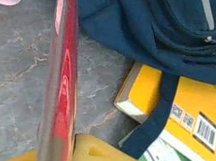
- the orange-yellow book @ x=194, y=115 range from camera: 41.7 centimetres
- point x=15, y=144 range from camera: 31.4 centimetres
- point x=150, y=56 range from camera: 37.5 centimetres
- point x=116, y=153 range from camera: 8.6 centimetres
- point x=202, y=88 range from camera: 44.6 centimetres
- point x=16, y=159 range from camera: 8.1 centimetres
